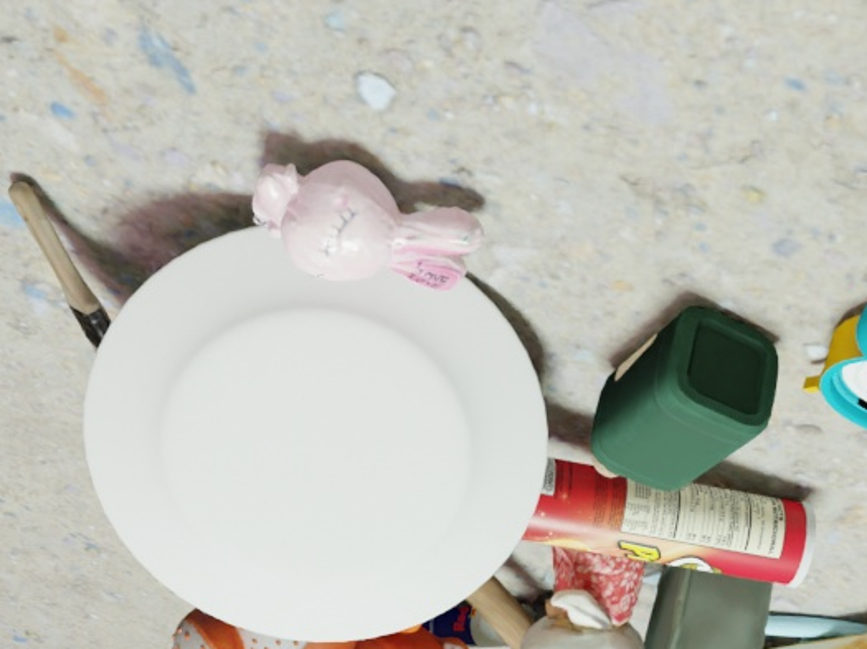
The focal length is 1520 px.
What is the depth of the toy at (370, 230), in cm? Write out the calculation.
Opposite edges: (256, 183), (464, 275)
Real span ≈ 10.9 cm
Span in the image = sqrt((464 - 256)^2 + (275 - 183)^2) = 227 px
Depth = focal length * real span / span in the image = 1520 * 10.9 / 227 = 73.0 cm
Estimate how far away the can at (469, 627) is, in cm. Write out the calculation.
Opposite edges: (423, 623), (505, 645)
Real span ≈ 6.4 cm
Span in the image = sqrt((505 - 423)^2 + (645 - 623)^2) = 85 px
Depth = focal length * real span / span in the image = 1520 * 6.4 / 85 = 114.4 cm
